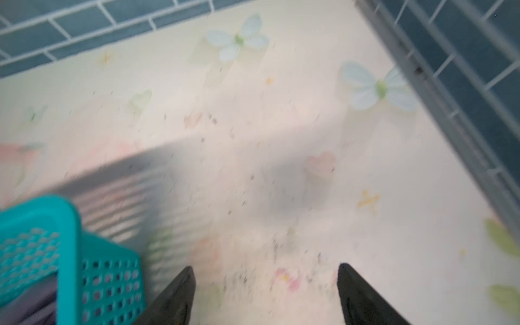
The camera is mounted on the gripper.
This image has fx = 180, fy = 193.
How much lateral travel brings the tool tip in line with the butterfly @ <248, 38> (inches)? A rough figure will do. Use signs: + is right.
-1
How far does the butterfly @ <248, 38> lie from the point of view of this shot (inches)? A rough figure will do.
13
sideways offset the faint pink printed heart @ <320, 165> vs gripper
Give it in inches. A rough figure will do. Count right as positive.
3
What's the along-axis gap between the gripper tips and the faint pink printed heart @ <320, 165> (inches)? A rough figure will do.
6
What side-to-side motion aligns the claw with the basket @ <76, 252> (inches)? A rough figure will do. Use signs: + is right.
-5
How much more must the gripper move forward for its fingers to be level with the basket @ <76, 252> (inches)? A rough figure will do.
1
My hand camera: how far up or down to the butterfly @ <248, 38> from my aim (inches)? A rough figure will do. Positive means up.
5
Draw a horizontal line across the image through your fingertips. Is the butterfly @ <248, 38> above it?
yes
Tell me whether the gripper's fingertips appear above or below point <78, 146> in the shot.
below
